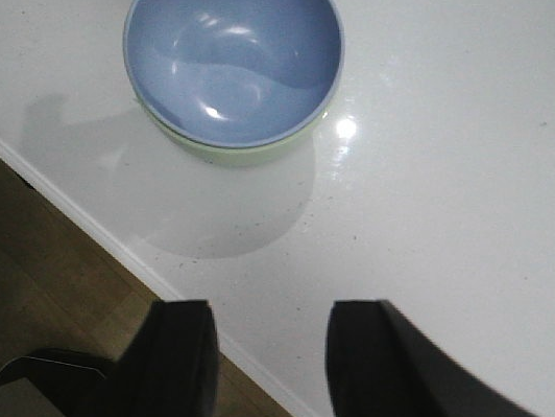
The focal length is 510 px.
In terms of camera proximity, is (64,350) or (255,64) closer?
(255,64)

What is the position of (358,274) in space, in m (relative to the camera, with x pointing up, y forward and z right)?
(-0.042, 0.333, 0.052)

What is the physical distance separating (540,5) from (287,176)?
0.855ft

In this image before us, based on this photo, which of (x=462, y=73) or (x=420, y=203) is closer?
(x=420, y=203)

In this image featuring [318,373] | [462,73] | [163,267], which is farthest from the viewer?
[462,73]

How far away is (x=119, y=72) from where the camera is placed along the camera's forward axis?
38.7 centimetres

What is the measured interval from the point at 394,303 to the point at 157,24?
23.4cm

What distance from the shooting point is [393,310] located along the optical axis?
0.344 ft

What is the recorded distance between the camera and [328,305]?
0.324m

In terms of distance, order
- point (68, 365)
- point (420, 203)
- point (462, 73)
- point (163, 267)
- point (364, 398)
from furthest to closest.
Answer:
point (68, 365)
point (462, 73)
point (420, 203)
point (163, 267)
point (364, 398)

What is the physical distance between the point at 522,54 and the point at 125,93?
30.5 centimetres

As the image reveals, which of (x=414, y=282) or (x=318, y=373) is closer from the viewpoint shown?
(x=318, y=373)

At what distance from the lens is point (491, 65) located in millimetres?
401

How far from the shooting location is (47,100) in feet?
1.230

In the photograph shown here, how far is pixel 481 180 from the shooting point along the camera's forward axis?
14.26 inches

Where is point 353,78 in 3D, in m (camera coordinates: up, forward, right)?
(0.099, 0.393, 0.057)

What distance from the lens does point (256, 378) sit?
30.7cm

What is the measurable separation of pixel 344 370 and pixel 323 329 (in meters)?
0.232

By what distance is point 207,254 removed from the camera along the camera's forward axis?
334 mm

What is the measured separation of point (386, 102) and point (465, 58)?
7.7 cm

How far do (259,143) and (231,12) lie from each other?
0.116m

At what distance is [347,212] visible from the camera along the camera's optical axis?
34.9cm

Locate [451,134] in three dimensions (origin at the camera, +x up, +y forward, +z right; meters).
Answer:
(0.053, 0.376, 0.125)
